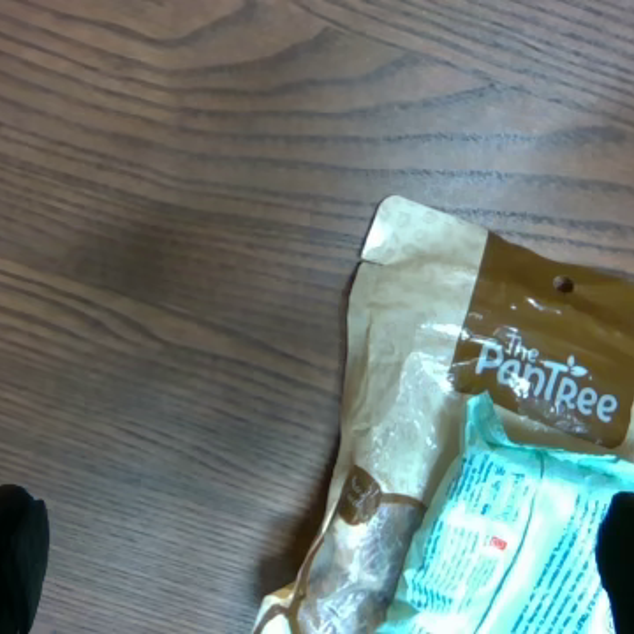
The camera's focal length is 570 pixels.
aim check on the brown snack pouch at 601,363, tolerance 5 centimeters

no

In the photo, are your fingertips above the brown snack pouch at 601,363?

no

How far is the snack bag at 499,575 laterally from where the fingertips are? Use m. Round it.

right by 0.07 meters

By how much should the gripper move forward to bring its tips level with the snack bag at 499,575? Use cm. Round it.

about 7 centimeters

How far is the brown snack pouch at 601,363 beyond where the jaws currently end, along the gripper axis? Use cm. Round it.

about 11 centimeters

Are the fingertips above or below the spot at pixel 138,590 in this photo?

above

